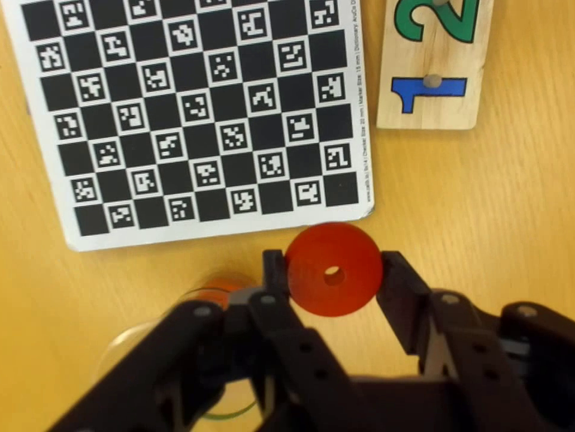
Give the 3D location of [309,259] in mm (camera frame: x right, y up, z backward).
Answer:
(8, -16, -165)

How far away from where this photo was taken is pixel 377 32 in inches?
9.84

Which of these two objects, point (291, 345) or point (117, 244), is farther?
point (117, 244)

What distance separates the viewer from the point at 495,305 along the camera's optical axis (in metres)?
0.29

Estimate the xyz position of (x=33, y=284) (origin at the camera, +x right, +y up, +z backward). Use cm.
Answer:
(-18.9, -5.1, -31.3)

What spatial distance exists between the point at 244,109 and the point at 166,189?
0.07 meters

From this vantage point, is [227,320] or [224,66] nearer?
[227,320]

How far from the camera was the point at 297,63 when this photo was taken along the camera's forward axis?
25.2 centimetres

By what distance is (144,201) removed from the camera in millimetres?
272

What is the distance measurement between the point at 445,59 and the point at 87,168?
0.22 metres

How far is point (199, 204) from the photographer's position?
0.27m

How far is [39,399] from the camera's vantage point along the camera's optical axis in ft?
1.11

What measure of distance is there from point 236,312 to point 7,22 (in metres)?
0.23

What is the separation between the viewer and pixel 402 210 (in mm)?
279

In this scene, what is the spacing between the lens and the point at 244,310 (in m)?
0.13

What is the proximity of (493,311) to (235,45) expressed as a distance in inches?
9.04

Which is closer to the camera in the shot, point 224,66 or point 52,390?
point 224,66
